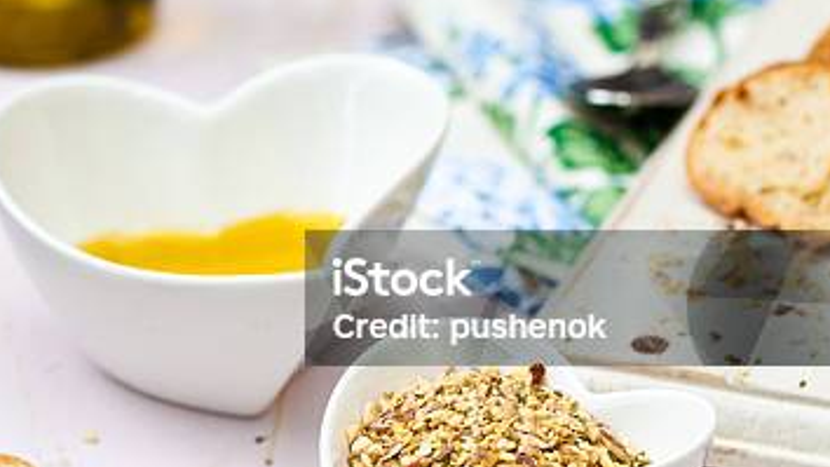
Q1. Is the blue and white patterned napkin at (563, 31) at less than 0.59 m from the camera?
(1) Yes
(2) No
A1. (2) No

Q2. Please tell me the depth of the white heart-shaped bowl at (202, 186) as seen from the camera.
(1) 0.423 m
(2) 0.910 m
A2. (2) 0.910 m

